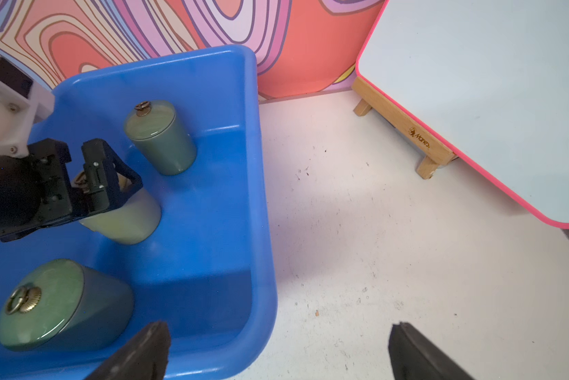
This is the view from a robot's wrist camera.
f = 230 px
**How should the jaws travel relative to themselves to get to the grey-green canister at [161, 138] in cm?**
left by 18.7 centimeters, up by 1.6 centimeters and forward by 28.8 centimeters

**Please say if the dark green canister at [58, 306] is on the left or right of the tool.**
left

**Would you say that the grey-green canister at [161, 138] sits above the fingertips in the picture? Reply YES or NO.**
YES

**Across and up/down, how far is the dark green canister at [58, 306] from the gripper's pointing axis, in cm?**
left by 21.4 centimeters and down by 8.9 centimeters

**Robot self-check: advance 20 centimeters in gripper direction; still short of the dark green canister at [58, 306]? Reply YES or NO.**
NO

